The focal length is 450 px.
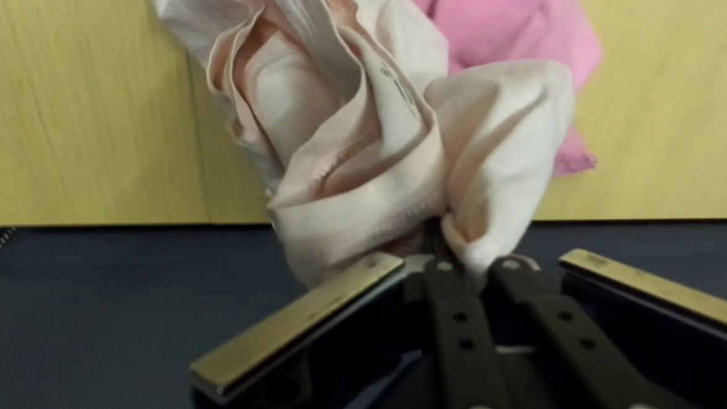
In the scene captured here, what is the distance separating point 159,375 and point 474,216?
0.31 metres

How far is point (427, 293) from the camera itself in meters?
0.11

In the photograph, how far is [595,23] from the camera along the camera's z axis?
1.077 ft

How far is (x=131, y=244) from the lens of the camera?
0.41 metres

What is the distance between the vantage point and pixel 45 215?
0.38 m

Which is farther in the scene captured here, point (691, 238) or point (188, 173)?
point (691, 238)

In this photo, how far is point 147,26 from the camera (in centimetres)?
30.3

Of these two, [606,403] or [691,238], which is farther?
[691,238]

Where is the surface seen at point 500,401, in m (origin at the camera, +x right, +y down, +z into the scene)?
(0.022, 0.031, 0.072)

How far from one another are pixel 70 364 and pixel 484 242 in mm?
349

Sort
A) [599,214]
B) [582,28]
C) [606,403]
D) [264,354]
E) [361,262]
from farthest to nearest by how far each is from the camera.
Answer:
1. [599,214]
2. [582,28]
3. [361,262]
4. [264,354]
5. [606,403]

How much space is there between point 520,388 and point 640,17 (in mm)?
347

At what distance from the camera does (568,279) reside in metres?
0.12

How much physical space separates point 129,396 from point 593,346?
344 millimetres

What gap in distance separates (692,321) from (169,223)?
38.7 cm

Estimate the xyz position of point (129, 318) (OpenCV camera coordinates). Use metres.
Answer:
(-0.191, 0.093, 0.379)

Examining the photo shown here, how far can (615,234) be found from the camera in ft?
1.49

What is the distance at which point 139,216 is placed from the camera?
0.39m

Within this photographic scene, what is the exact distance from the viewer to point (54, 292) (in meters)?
0.39

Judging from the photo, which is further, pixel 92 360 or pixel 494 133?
pixel 92 360

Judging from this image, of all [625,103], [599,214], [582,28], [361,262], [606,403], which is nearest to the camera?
[606,403]

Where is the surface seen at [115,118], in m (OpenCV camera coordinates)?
(-0.181, -0.063, 0.339)

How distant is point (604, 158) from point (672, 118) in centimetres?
6.2
